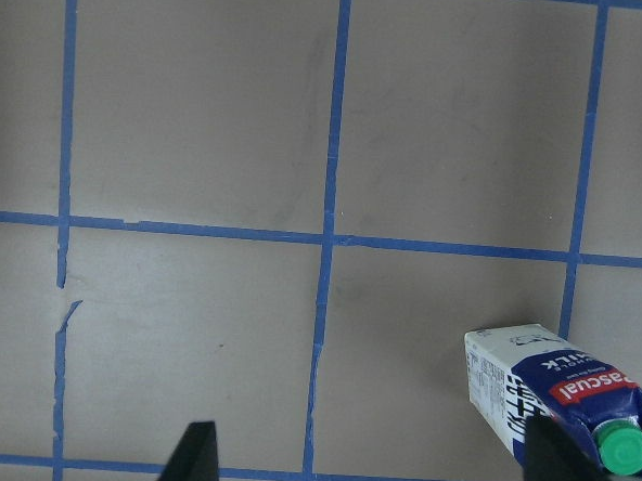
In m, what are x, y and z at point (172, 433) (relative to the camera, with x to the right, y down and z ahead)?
(-0.145, 0.190, 0.494)

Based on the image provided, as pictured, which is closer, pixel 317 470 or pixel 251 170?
pixel 251 170

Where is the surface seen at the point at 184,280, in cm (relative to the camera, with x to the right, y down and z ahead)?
(-12.9, 3.8, 47.9)

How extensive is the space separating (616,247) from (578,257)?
38mm

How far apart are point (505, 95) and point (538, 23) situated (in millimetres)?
71

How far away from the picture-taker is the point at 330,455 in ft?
1.634

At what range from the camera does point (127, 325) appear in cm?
48.3

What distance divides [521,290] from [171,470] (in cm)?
43.2

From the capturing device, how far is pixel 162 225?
1.553 ft

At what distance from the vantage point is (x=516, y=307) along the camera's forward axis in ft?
1.590

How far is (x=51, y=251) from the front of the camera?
0.474 meters

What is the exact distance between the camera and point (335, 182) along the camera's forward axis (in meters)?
0.471

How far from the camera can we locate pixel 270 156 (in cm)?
46.8

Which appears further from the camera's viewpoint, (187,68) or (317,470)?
(317,470)

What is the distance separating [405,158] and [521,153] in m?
0.110

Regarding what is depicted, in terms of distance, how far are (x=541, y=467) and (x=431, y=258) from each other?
353 millimetres

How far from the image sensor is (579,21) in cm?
45.6

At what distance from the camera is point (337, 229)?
475 mm

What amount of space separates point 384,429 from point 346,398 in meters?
0.050

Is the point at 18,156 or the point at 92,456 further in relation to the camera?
the point at 92,456

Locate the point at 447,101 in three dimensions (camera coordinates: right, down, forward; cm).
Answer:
(11.7, -12.9, 46.3)
